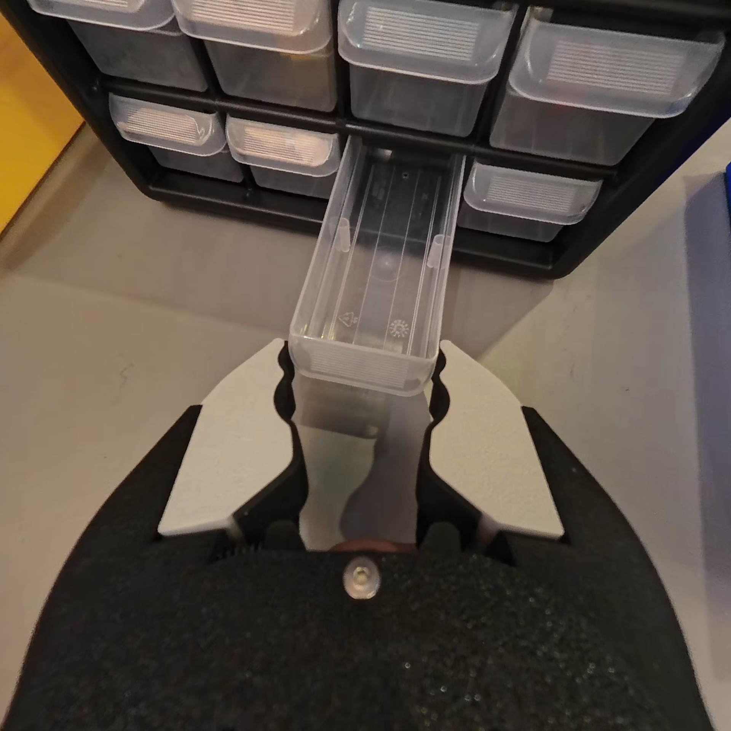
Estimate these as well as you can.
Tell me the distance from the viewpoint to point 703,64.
I'd say 9.1 cm.
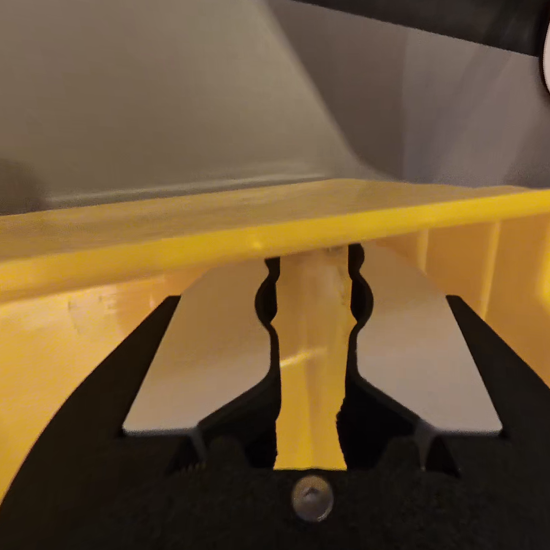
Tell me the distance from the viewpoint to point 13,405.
I'd say 14.9 cm.
